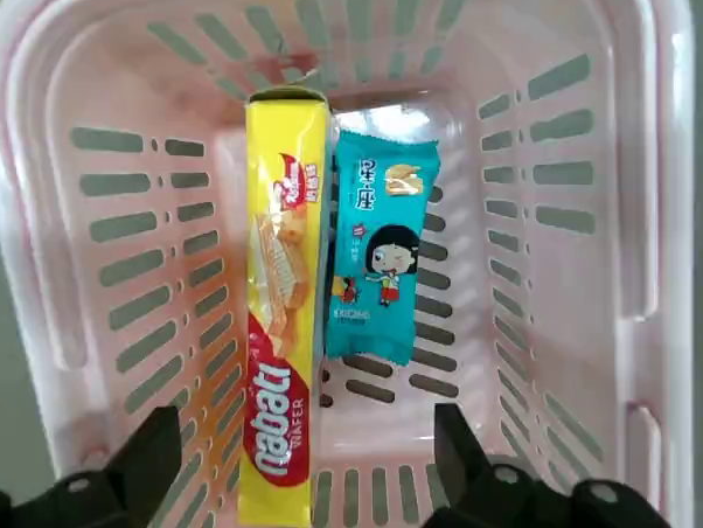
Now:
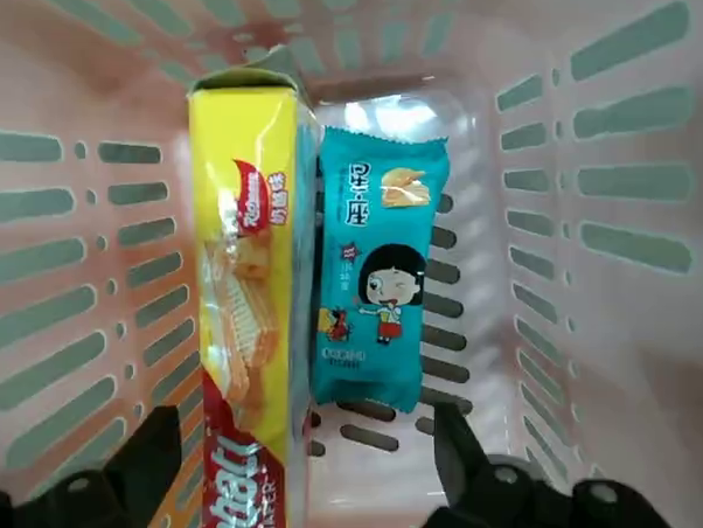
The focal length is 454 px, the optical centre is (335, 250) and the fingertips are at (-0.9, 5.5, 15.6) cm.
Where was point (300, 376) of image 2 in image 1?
[320, 325]
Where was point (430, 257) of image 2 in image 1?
[423, 238]
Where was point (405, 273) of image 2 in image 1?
[403, 248]
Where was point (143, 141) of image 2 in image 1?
[194, 139]
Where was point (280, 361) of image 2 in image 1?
[309, 305]
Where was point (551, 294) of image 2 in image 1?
[517, 264]
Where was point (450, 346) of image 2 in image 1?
[438, 313]
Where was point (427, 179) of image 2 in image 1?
[422, 173]
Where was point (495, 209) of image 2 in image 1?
[476, 199]
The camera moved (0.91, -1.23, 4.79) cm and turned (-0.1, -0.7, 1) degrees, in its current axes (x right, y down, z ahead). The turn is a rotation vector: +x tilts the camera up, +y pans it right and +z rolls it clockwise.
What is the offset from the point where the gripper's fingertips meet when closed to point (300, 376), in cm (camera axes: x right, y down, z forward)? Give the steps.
Match in image 1: (320, 325)
Lens distortion: small
Without the rotation = (320, 325) rotated by (0.1, 0.7, -1) degrees = (327, 324)
Disparity in y = 324 - 376 = -52 px
Pixels from centre = 324 - 250 = 74 px
Depth = (focal length * move down - pixels from centre * move ahead) / disparity = (454 * (-1.23) - 74 * 4.79) / (-52) = (-558.42 - 354.46) / (-52) = -912.88 / (-52) = 17.6 cm
Right of the camera = (x - centre x) * depth / focal length = (300 - 335) * 17.6 / 454 = -1.4 cm
Down from the camera = (y - centre y) * depth / focal length = (376 - 250) * 17.6 / 454 = 4.9 cm
From the fingertips = (right, down, depth) - fingertips = (-1.4, 4.9, 17.6) - (-0.9, 5.5, 15.6) = (-0.5, -0.6, 2.0) cm
Is that point where the fingertips would close? no
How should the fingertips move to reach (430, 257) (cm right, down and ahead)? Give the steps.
Match in image 1: (423, 238)
Lens distortion: small, but the point shifts too little to triangulate reliably
Depth ~ 22.9 cm
Right of the camera = (x - centre x) * depth / focal length = (430 - 335) * 22.9 / 454 = 4.8 cm
Down from the camera = (y - centre y) * depth / focal length = (257 - 250) * 22.9 / 454 = 0.4 cm
From the fingertips = (right, down, depth) - fingertips = (4.8, 0.4, 22.9) - (-0.9, 5.5, 15.6) = (5.7, -5.1, 7.3) cm
Is that point where the fingertips would close? no
